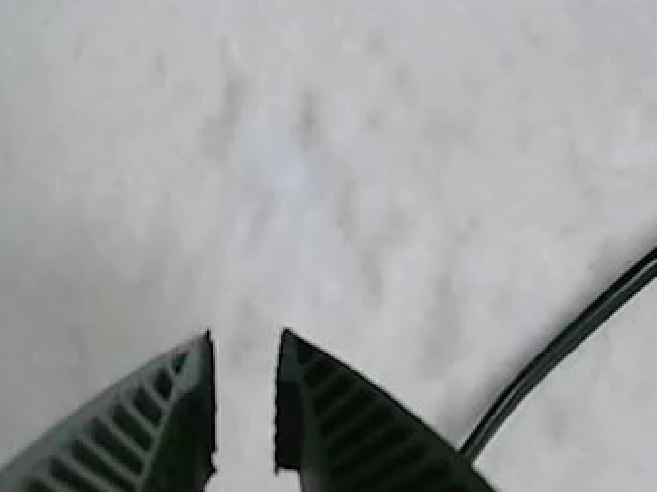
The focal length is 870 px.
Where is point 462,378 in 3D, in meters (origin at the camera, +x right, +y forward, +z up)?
(0.028, 0.190, -0.028)

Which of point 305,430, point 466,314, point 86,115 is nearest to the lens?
point 305,430

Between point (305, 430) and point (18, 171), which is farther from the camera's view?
point (18, 171)

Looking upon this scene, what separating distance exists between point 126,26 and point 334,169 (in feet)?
0.224

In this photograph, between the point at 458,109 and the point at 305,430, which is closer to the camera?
the point at 305,430

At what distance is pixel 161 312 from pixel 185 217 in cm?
2.3

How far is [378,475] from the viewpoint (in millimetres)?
99

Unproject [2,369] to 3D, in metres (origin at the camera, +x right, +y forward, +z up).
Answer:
(-0.075, 0.200, -0.028)

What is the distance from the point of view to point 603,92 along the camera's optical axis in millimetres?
205

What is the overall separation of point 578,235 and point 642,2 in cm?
6.0

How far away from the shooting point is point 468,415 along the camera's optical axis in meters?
0.188

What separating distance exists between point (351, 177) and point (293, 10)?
1.88 inches

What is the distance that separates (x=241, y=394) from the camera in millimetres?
193

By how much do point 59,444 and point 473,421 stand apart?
4.21 inches

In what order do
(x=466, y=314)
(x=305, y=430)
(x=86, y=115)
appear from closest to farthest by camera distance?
(x=305, y=430)
(x=466, y=314)
(x=86, y=115)

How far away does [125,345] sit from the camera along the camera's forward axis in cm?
19.9

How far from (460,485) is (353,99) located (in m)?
0.130

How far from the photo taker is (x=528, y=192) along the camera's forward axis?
0.200 meters

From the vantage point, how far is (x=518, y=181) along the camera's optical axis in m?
0.201

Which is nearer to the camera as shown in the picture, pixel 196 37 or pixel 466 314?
pixel 466 314

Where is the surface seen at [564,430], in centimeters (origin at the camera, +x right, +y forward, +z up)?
(4.8, 18.6, -3.8)

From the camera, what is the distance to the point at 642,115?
203 millimetres

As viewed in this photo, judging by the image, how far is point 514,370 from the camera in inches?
7.47
